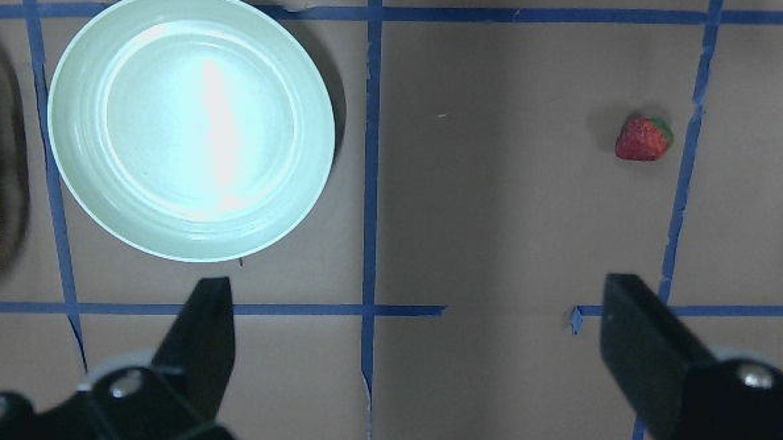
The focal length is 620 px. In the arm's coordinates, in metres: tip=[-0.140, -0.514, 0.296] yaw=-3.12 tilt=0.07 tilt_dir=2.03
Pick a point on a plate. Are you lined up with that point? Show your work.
Plate: at (193, 121)
Where the gripper would land: (384, 86)
Error right in the picture ≈ -0.139 m
Error up in the picture ≈ -0.022 m
Picture right, in the arm's axes = (cos(yaw), sin(yaw)) = (cos(-3.12), sin(-3.12)) = (-1.000, -0.022)
Picture up, in the arm's axes = (-sin(yaw), cos(yaw)) = (0.022, -1.000)
Move = error right × picture right + error up × picture up = -0.139 × (-1.000, -0.022) + (-0.022) × (0.022, -1.000) = (0.139, 0.025) m
Target = tip + move = (-0.140, -0.514) + (0.139, 0.025) = (-0.001, -0.489) m
Distance to move = √(0.139² + 0.025²) = 0.141 m
Lined up (within 0.02 m)? 0.141 ≥ 0.02, so no
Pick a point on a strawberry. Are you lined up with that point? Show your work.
Strawberry: at (646, 137)
Where the gripper would land: (384, 86)
Error right in the picture ≈ 0.182 m
Error up in the picture ≈ -0.035 m
Picture right, in the arm's axes = (cos(yaw), sin(yaw)) = (cos(-3.12), sin(-3.12)) = (-1.000, -0.022)
Picture up, in the arm's axes = (-sin(yaw), cos(yaw)) = (0.022, -1.000)
Move = error right × picture right + error up × picture up = 0.182 × (-1.000, -0.022) + (-0.035) × (0.022, -1.000) = (-0.183, 0.031) m
Target = tip + move = (-0.140, -0.514) + (-0.183, 0.031) = (-0.323, -0.483) m
Distance to move = √((-0.183)² + 0.031²) = 0.186 m
Lined up (within 0.02 m)? 0.186 ≥ 0.02, so no
